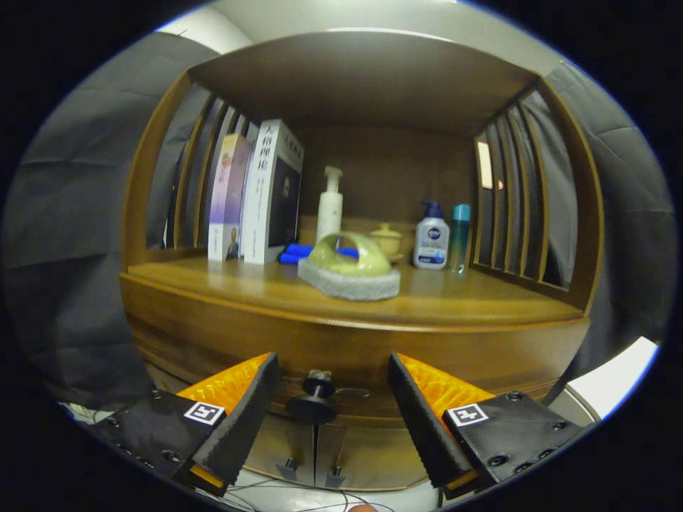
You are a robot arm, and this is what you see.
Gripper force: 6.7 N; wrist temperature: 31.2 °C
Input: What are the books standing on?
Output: a brown wooden cabinet shelf
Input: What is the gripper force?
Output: 6.7 N
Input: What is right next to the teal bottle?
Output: a white pump bottle with a blue top
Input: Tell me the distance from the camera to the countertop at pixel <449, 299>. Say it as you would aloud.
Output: Two hundred five millimetres.
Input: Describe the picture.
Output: Two black and orange gripper fingers reach toward a wooden cabinet shelf holding books, bottles, a small lidded pot, blue markers and a scrub brush with a green handle.
